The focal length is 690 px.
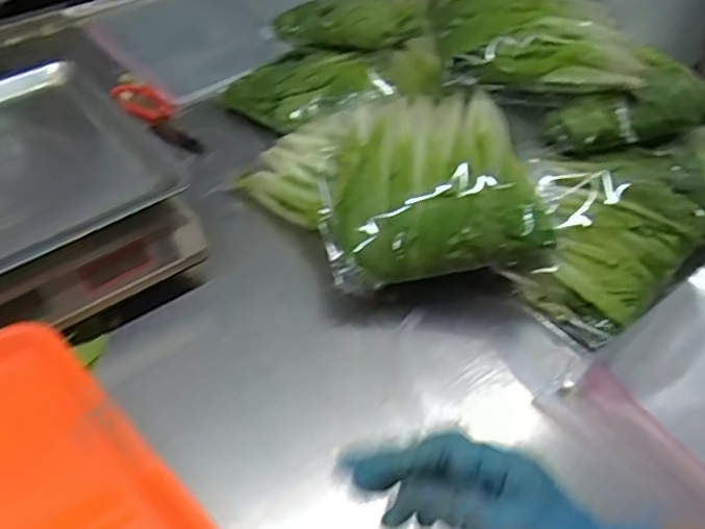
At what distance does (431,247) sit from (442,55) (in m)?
0.249

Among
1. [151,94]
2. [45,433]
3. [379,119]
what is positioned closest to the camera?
[45,433]

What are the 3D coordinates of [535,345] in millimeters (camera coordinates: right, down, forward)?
(174, 77, 657)

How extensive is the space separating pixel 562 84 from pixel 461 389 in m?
0.334

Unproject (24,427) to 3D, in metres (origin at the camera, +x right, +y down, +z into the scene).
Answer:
(-0.204, 0.102, 0.431)

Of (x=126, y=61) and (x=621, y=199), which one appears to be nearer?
(x=621, y=199)

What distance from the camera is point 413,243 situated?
2.019 ft

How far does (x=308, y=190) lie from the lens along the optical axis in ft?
2.245

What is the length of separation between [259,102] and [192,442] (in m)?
0.408

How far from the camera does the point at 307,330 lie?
64.7cm

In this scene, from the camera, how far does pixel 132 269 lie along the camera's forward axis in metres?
0.596

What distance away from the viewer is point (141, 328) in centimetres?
62.4

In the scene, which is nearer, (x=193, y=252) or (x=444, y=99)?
(x=193, y=252)

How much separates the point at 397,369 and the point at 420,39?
1.325ft

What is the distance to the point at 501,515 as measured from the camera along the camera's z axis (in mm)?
354

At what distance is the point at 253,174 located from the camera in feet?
2.420

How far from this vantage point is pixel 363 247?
62.8 centimetres

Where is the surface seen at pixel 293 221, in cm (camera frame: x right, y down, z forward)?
(-6.1, -4.4, 70.5)

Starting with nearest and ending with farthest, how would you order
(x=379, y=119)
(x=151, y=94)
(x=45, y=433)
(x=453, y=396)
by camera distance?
1. (x=45, y=433)
2. (x=453, y=396)
3. (x=379, y=119)
4. (x=151, y=94)

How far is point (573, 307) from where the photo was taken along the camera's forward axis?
0.633 metres

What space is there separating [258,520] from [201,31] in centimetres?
64.8

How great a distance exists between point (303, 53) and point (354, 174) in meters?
0.272

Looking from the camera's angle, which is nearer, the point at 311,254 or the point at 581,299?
the point at 581,299
